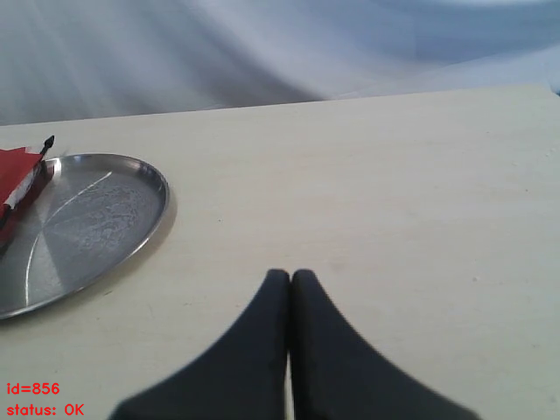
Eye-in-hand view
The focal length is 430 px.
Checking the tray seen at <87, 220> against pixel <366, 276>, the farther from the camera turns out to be the tray seen at <87, 220>.
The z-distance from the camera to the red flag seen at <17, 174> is 504 millimetres.
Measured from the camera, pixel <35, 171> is 520 millimetres away.
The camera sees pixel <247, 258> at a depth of 397 millimetres.
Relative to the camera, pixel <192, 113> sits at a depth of 695 millimetres.
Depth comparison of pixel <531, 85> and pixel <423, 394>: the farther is pixel <531, 85>.
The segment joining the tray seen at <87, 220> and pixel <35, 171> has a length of 117 millimetres.
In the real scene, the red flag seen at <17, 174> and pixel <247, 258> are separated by 306 millimetres, point to point.
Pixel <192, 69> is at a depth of 972 millimetres.
